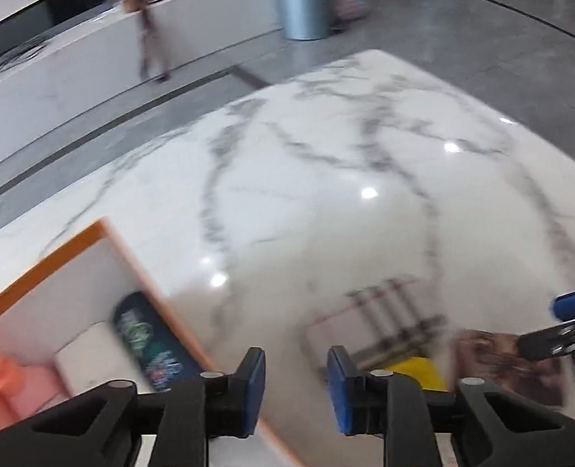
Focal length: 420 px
Q1. Has the spot at pixel 547,182 got more than 75 centimetres of space between it and the camera?
A1. No.

Q2. Has the spot at pixel 411,299 got more than 52 centimetres of space between it and the camera?
A2. No.

Q3. Has the spot at pixel 179,81 got more than 70 centimetres of space between it and the camera?
A3. Yes.

